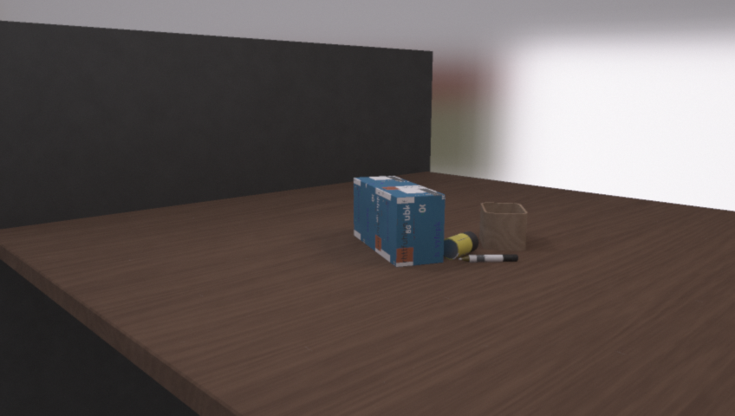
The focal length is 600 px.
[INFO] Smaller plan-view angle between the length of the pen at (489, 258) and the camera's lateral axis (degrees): 4
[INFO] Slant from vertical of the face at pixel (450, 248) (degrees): 0
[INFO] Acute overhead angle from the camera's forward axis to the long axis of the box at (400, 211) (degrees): 19
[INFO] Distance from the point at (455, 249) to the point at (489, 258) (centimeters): 5.1
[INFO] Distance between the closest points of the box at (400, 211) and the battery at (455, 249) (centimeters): 0.8
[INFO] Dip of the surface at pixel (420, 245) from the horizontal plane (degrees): 90
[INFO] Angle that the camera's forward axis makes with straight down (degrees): 79
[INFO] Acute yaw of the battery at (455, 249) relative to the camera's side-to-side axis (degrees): 51
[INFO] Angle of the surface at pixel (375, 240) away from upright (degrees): 0
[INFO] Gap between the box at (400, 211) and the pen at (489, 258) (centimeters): 2.3
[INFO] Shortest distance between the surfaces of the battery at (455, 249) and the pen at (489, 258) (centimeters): 0.7
